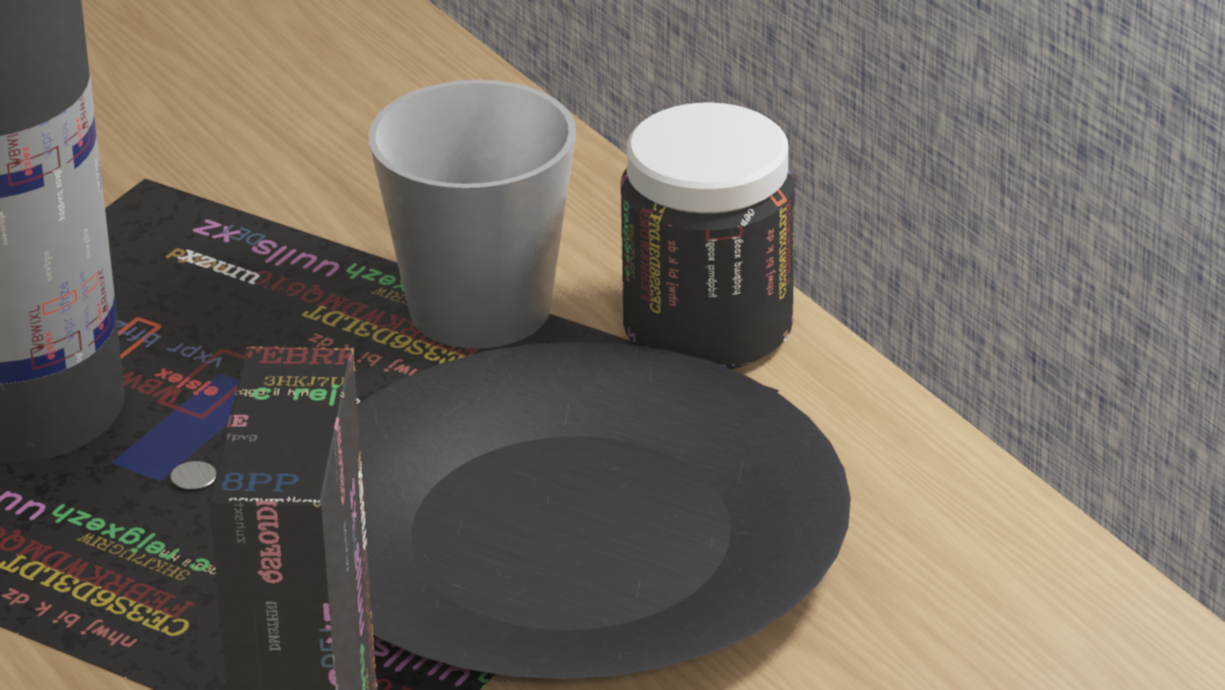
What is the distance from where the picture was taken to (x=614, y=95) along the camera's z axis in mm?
2348

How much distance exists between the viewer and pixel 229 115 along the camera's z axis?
1794 mm

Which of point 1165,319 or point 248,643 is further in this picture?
point 1165,319

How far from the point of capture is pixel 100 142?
5.826 feet

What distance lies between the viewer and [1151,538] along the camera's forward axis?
2.003 metres

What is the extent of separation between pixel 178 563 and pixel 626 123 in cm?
88.4

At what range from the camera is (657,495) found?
153.5 cm

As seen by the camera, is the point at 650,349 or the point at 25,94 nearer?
the point at 25,94

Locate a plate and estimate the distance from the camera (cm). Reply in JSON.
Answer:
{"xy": [590, 509], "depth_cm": 152.8}

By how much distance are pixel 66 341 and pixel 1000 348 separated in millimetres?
676

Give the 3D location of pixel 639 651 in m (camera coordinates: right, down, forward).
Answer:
(0.010, 0.115, 1.436)

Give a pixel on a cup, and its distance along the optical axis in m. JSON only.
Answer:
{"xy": [479, 231], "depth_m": 1.585}

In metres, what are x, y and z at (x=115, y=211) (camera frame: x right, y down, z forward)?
(-0.224, -0.060, 1.725)

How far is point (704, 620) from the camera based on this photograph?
1.455 metres

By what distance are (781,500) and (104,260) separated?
0.958 feet

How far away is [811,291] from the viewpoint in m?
2.221

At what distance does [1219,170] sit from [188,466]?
0.563 m

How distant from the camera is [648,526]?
1517mm

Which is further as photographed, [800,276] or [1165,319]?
[800,276]
